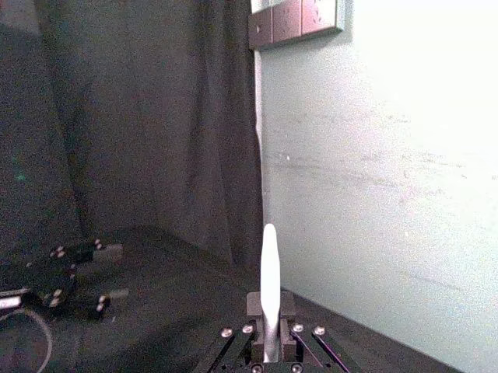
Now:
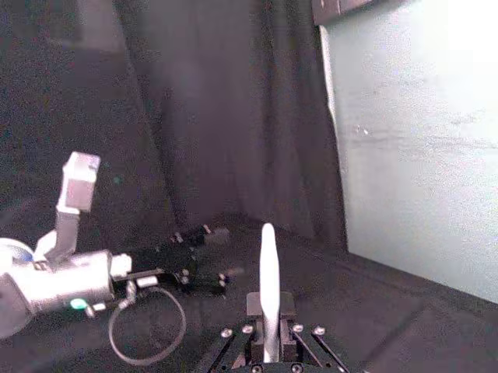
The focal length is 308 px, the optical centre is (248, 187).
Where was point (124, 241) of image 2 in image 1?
[11, 249]
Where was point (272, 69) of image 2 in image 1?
[204, 84]
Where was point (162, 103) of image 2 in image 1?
[78, 100]
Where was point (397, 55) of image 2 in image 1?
[320, 90]
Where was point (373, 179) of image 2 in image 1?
[292, 204]
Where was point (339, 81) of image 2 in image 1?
[268, 106]
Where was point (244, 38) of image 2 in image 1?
[178, 48]
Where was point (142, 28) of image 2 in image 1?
[62, 15]
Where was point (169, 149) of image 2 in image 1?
[81, 151]
